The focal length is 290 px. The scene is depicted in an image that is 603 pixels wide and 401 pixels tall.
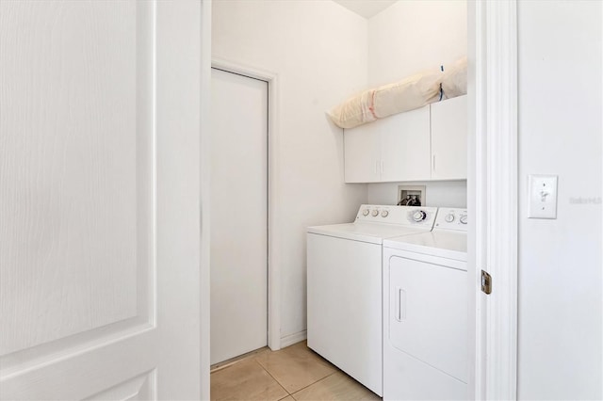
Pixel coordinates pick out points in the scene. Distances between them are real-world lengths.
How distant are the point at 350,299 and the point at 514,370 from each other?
112 centimetres

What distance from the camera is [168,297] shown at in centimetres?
70

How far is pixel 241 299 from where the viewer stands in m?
2.21

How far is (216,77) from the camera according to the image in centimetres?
207

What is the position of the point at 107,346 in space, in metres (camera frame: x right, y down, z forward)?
(-0.40, 0.30, 0.61)

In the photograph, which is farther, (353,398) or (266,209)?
(266,209)

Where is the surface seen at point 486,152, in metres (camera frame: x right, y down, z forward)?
(0.54, -0.14, 0.86)

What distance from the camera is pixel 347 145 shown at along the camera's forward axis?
2.65 m

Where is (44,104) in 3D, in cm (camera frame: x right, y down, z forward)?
(-45, -17, 52)

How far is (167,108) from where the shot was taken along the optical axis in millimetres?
697

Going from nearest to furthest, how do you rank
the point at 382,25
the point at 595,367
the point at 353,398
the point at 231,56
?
the point at 595,367 < the point at 353,398 < the point at 231,56 < the point at 382,25

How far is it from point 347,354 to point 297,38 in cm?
237

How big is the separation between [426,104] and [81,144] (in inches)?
78.4

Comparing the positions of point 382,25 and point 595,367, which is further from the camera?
point 382,25

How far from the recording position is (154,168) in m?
0.67

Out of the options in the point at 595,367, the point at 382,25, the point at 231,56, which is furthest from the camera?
the point at 382,25

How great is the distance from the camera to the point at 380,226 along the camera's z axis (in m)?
2.31

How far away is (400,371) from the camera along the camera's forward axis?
1.60 metres

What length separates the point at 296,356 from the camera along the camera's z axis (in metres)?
2.18

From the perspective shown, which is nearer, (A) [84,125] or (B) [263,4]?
(A) [84,125]

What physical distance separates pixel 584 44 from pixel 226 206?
192 centimetres

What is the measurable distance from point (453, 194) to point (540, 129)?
1.46 meters

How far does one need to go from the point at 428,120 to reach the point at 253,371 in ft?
6.86
